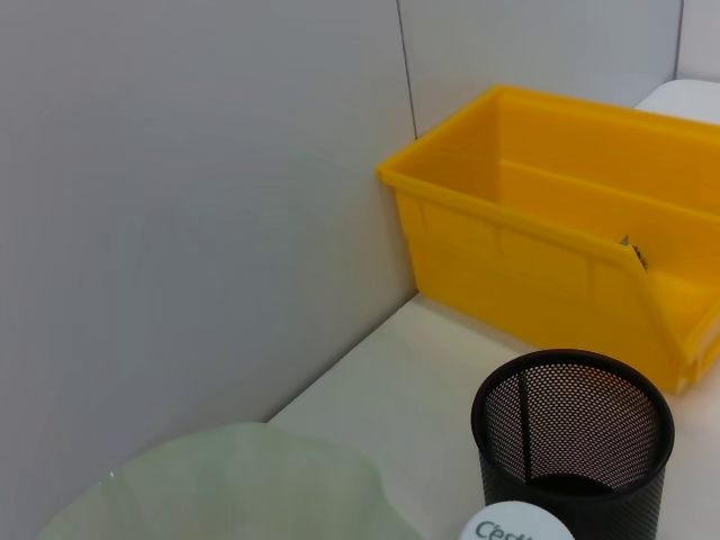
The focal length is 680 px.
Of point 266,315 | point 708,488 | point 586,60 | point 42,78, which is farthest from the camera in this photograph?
point 586,60

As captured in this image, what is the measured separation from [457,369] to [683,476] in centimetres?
15.1

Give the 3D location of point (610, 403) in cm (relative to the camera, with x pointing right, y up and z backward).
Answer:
(12.3, -6.2, -32.9)

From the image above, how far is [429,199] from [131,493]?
261 mm

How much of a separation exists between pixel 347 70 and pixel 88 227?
185mm

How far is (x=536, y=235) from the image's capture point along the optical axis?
396 millimetres

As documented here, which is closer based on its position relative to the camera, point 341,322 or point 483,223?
point 483,223

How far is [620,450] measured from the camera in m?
0.34

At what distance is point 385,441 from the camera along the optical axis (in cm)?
43.6

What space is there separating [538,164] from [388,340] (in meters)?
0.18

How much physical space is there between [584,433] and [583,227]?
8.62 inches

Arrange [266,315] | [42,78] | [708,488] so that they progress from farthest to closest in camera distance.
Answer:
[266,315] > [708,488] > [42,78]

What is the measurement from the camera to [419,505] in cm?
39.6

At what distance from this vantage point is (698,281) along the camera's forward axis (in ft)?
1.57

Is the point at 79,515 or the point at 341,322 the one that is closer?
the point at 79,515

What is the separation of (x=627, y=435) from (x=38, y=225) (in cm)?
29.7

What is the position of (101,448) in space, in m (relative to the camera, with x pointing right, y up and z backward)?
(-0.145, -0.101, -0.399)

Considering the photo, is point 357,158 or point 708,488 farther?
point 357,158

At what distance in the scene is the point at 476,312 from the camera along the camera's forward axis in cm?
49.8

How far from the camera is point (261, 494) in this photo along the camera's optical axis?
1.343ft

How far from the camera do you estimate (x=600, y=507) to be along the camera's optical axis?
278mm

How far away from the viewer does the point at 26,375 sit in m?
0.35

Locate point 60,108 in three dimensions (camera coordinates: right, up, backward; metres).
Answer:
(-0.134, 0.076, -0.318)
